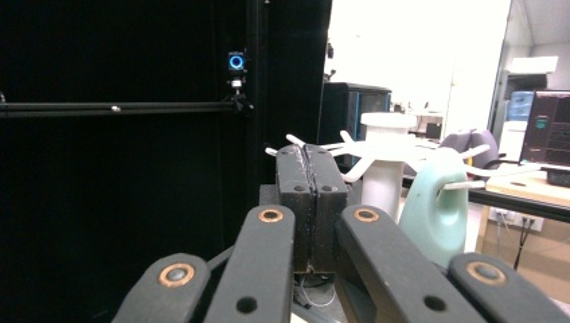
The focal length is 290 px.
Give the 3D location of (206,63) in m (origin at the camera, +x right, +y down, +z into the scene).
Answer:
(-0.333, -0.417, 1.250)

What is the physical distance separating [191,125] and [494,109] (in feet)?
13.88

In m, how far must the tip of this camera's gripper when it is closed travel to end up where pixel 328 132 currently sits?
1.36

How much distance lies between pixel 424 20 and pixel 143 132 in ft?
15.10

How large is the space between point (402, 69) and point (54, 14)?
4644mm

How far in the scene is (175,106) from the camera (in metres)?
1.13

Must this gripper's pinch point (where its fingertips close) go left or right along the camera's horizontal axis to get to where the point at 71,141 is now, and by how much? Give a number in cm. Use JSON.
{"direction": "left", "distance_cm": 68.5}

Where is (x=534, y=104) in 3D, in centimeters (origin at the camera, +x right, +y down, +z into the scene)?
(114.1, -26.0, 132.2)

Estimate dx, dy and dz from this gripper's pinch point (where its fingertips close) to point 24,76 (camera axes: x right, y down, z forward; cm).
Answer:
(-73.8, -24.6, 70.5)

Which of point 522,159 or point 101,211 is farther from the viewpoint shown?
point 522,159

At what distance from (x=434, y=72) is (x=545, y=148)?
11.316 ft

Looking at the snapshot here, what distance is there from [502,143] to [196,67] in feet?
12.69

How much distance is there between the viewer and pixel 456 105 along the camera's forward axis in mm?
4266

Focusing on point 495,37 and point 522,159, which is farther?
point 495,37

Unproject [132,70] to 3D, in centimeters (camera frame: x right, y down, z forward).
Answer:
(-53.7, -32.0, 102.8)

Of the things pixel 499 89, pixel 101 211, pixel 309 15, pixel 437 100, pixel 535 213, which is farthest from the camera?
pixel 437 100

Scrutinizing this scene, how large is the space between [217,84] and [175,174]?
43.6cm

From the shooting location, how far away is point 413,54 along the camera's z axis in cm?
447.2

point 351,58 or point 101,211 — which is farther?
point 351,58

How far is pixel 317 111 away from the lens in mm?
1312

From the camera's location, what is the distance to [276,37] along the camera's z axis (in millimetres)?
1346

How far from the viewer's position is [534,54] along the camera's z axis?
12.670 feet

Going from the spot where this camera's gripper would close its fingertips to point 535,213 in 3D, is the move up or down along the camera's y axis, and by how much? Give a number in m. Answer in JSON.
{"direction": "down", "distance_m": 0.144}

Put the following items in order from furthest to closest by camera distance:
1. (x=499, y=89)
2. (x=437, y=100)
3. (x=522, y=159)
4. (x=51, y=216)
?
(x=437, y=100)
(x=499, y=89)
(x=522, y=159)
(x=51, y=216)

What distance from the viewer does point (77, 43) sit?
90.0 cm

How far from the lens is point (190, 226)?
1305mm

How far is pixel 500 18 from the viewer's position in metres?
3.80
